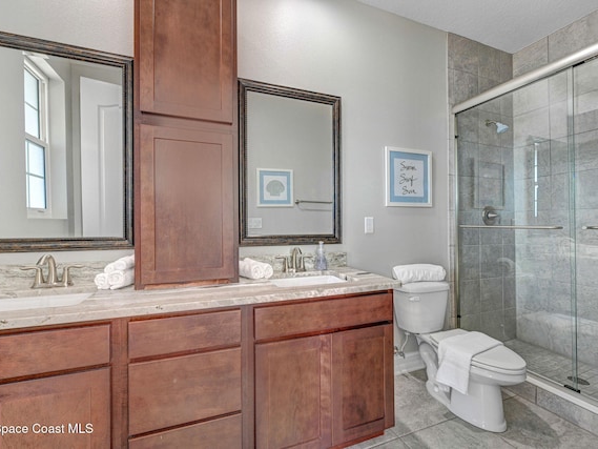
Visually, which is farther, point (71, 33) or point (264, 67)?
point (264, 67)

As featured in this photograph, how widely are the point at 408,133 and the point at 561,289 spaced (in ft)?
5.15

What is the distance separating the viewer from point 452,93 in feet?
8.73

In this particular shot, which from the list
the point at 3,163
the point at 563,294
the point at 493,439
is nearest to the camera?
the point at 3,163

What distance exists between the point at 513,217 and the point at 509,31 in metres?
1.53

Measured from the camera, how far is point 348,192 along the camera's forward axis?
87.4 inches

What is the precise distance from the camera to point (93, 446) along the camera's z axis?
3.63 ft

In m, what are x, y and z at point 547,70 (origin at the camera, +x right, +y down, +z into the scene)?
(1.59, -0.99, 2.06)

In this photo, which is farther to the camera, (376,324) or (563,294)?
(563,294)

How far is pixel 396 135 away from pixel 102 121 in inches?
77.3

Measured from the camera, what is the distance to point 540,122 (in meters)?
2.35

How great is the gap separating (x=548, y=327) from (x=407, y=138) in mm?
1765

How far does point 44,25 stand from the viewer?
4.81ft

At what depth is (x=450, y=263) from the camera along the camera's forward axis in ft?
8.72

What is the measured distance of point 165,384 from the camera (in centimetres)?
120

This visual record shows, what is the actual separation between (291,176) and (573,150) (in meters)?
1.96

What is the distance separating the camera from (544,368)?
7.23 feet

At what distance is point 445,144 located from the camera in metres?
2.64

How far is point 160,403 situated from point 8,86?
1.59 meters

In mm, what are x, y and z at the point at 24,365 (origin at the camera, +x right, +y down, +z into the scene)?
(-929, 476, 1011)

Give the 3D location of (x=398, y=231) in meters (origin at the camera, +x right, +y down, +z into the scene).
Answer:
(0.77, 0.06, 2.42)

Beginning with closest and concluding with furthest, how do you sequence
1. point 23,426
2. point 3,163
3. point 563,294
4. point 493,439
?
point 23,426 → point 3,163 → point 493,439 → point 563,294

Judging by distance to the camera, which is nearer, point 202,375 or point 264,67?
point 202,375
